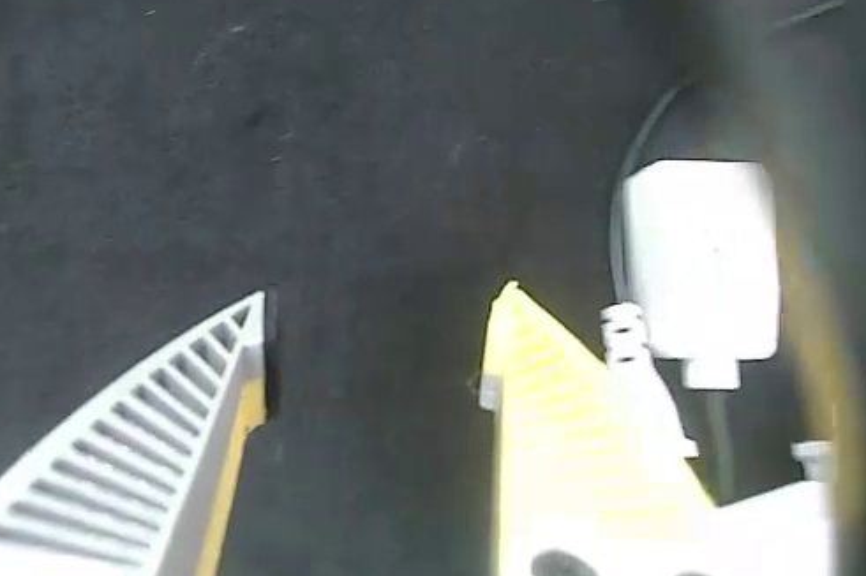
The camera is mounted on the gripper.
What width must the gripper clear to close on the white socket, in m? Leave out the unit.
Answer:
0.036
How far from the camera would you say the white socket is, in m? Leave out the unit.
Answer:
0.194
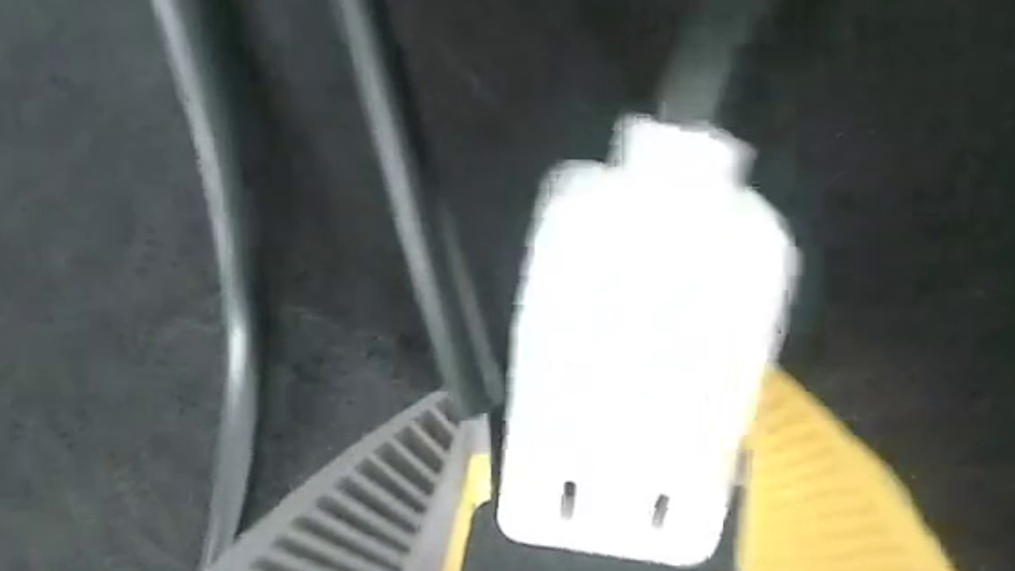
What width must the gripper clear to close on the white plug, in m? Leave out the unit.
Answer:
0.030
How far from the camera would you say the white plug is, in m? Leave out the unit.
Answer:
0.091
